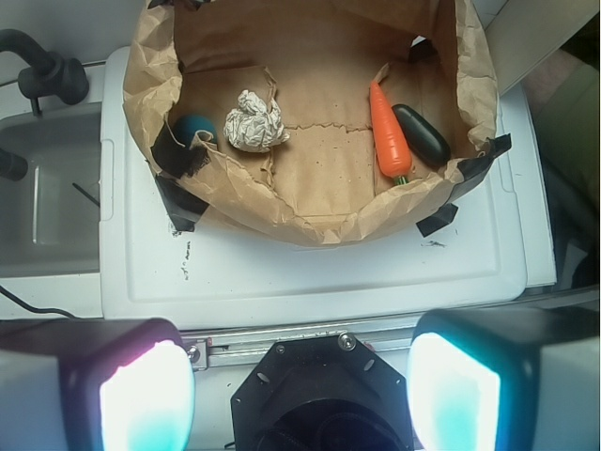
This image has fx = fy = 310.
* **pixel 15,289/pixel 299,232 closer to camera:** Pixel 299,232.
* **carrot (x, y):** 387,132
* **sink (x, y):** 46,196
